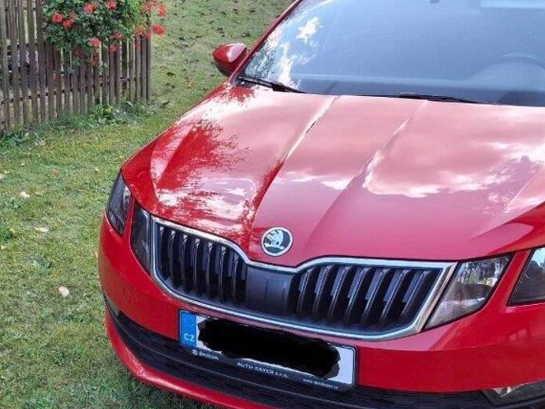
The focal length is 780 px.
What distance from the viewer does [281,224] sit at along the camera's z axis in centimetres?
240

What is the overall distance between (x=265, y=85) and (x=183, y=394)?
1555 mm

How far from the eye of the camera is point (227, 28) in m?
11.6

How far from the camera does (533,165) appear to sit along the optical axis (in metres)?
2.63

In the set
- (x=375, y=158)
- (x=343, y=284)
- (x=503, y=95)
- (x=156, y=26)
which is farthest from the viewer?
(x=156, y=26)

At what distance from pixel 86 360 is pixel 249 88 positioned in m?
1.43

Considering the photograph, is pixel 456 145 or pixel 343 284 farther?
pixel 456 145

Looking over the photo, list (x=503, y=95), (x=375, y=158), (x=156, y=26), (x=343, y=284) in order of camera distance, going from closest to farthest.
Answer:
1. (x=343, y=284)
2. (x=375, y=158)
3. (x=503, y=95)
4. (x=156, y=26)

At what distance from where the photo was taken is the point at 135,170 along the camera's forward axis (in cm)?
296

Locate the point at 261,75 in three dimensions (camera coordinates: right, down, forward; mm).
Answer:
(-57, -615, 3705)

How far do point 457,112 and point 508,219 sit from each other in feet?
2.67

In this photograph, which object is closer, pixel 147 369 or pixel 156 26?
pixel 147 369

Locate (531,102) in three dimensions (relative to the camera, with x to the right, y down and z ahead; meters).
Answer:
(1.00, -0.40, 3.18)

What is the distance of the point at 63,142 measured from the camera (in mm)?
6727

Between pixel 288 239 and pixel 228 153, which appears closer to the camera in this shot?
pixel 288 239

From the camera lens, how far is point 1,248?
4436 mm

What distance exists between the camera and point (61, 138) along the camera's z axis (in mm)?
6850

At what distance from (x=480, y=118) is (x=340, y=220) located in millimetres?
921

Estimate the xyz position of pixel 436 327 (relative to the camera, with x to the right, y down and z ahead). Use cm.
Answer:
(45, 34, 223)

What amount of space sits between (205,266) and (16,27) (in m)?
4.98

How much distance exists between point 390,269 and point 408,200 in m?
0.28

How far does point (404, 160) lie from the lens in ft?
8.75

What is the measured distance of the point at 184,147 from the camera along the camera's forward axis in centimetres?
299
